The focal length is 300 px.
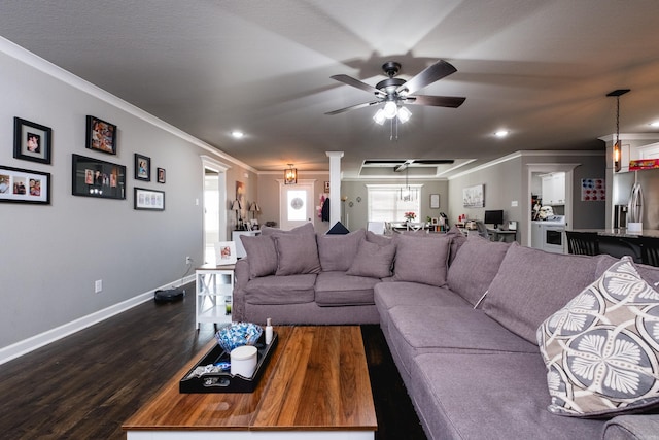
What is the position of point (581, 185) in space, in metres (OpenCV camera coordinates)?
(5.40, -0.73, 6.44)

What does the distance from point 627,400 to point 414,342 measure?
786 millimetres

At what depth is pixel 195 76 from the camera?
9.44 ft

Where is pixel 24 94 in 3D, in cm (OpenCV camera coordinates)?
(-251, -103, 247)

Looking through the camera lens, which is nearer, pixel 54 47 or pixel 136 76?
pixel 54 47

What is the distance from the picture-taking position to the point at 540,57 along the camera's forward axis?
2.58 metres

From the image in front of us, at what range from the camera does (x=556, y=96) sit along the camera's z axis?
3.41 metres

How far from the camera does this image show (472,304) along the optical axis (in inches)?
81.7

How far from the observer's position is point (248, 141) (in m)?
5.31

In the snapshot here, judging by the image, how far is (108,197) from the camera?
3.34 m

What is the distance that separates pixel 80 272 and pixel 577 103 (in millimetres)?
5830

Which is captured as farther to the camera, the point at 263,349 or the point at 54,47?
the point at 54,47

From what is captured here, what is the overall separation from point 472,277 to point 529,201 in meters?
5.24

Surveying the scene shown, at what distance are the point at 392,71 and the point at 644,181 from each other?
403 cm

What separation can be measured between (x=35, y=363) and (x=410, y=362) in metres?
2.78

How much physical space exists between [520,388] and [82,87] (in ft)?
13.6

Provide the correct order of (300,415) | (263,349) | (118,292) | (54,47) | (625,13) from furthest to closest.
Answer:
(118,292) → (54,47) → (625,13) → (263,349) → (300,415)

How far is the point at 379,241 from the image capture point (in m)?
3.25

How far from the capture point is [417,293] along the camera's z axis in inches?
92.4

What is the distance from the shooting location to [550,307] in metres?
1.38

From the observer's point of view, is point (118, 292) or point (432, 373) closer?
point (432, 373)

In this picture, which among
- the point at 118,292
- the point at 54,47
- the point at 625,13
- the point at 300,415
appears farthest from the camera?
the point at 118,292

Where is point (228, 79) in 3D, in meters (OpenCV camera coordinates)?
(-1.00, -1.38, 2.95)
